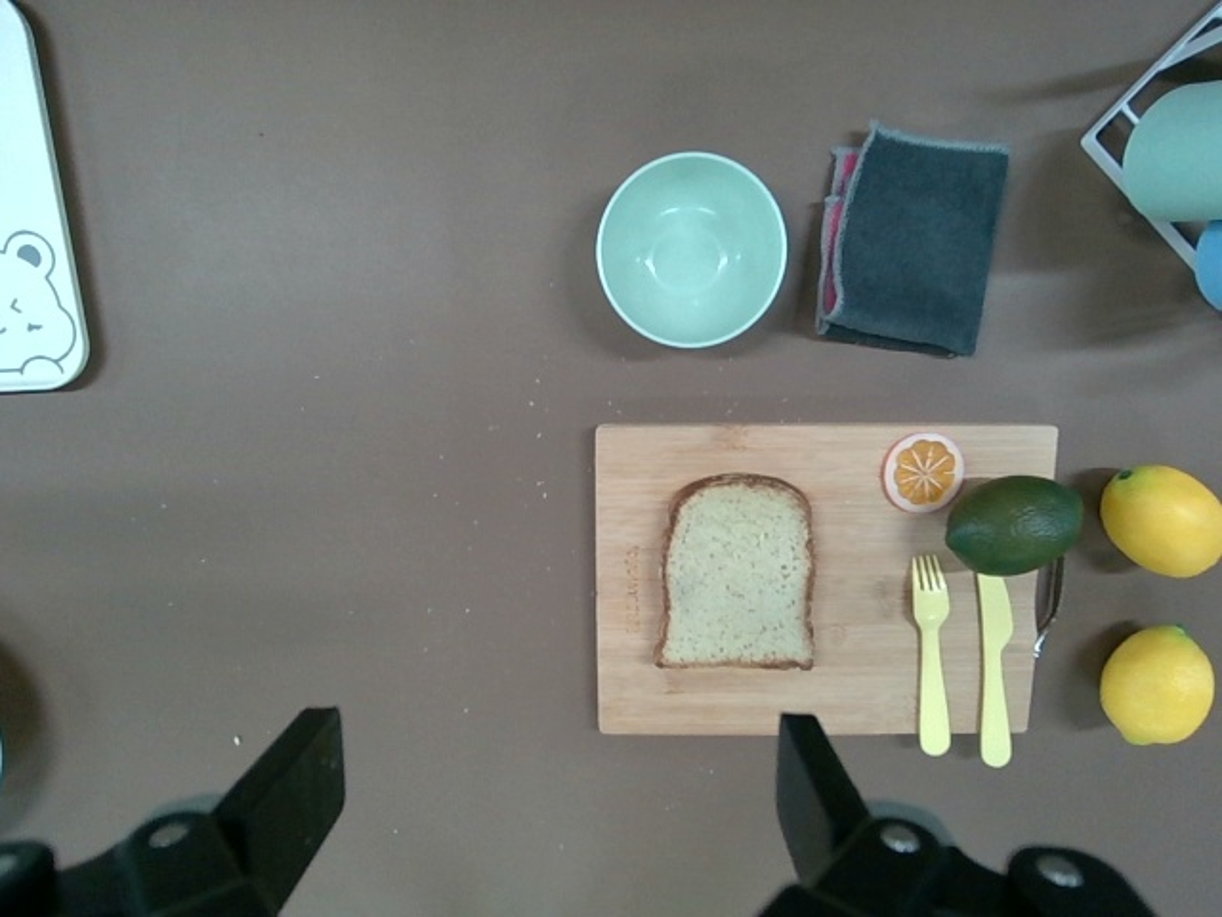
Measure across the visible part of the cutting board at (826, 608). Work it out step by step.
True size ≈ 23.5 cm
Opposite edges: (826, 425), (826, 728)
Size in pixels = 728 - 425 = 303 px
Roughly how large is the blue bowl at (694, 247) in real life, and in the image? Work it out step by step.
True size ≈ 11.9 cm
Opposite edges: (623, 318), (760, 182)
Size in pixels = sqrt((760 - 623)^2 + (318 - 182)^2) = 193 px
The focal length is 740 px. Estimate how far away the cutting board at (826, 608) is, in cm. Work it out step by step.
Depth = focal length * true size / size in pixels = 740 * 23.5 / 303 = 57.4 cm
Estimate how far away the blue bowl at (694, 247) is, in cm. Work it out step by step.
Depth = focal length * true size / size in pixels = 740 * 11.9 / 193 = 45.6 cm
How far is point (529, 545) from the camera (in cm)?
55.9
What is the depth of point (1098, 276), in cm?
51.6
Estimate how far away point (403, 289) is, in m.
0.527
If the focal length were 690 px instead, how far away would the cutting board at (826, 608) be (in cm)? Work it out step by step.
Depth = focal length * true size / size in pixels = 690 * 23.5 / 303 = 53.5 cm
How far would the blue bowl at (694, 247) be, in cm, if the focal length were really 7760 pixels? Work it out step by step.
Depth = focal length * true size / size in pixels = 7760 * 11.9 / 193 = 478.5 cm
